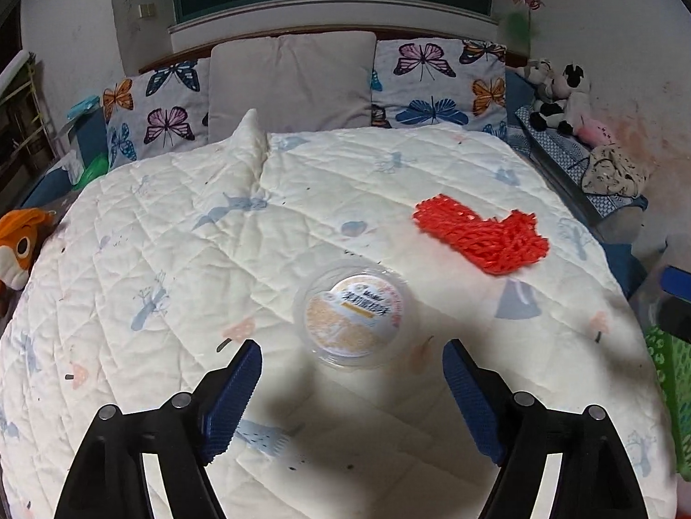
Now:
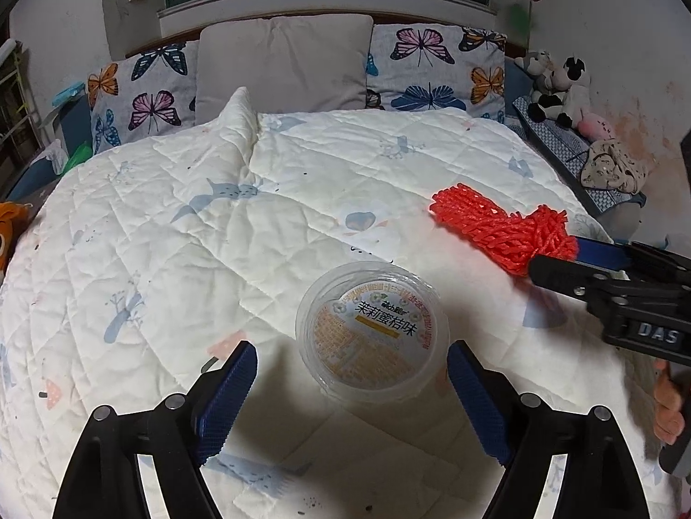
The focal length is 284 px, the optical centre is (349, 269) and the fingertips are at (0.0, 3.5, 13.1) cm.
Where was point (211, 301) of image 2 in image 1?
[226, 295]
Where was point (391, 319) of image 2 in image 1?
[370, 304]
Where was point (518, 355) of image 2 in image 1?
[491, 343]
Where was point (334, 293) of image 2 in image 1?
[326, 285]
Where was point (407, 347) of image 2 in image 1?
[380, 325]
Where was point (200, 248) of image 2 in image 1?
[218, 251]
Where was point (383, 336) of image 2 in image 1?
[362, 317]
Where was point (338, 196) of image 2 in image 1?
[336, 207]
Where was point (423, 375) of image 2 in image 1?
[392, 348]
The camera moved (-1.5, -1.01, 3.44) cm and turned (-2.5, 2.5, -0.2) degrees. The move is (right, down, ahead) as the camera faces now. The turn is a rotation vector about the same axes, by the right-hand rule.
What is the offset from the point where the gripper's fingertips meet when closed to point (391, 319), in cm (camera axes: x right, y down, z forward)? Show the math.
In image 1: (370, 304)
Lens distortion: small
Corrected for the turn = (370, 304) rotated by (2.5, -2.5, 0.2) degrees = (357, 291)
Shift in x = 357 - 391 = -34 px
Pixels from centre = 357 - 349 = 8 px
Depth = (focal length * move right - pixels from centre * move ahead) / shift = (284 * (-1.5) - 8 * 3.44) / (-34) = (-426 - 27.52) / (-34) = -453.52 / (-34) = 13.3 cm
Right of the camera = (x - centre x) * depth / focal length = (391 - 349) * 13.3 / 284 = 2.0 cm
Down from the camera = (y - centre y) * depth / focal length = (319 - 269) * 13.3 / 284 = 2.3 cm
From the fingertips = (right, down, depth) - fingertips = (2.0, 2.3, 13.3) - (0.0, 3.5, 13.1) = (2.0, -1.2, 0.2) cm
If I closed now, would that point be between the fingertips? maybe
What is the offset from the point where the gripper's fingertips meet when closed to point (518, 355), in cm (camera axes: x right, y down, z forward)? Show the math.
In image 1: (491, 343)
Lens distortion: too large to triangulate
Estimated depth: about 14.9 cm
Right of the camera: about 10.6 cm
Down from the camera: about 5.4 cm
From the fingertips = (right, down, depth) - fingertips = (10.6, 5.4, 14.9) - (0.0, 3.5, 13.1) = (10.6, 1.9, 1.8) cm
If I closed now, would that point be between the fingertips? no
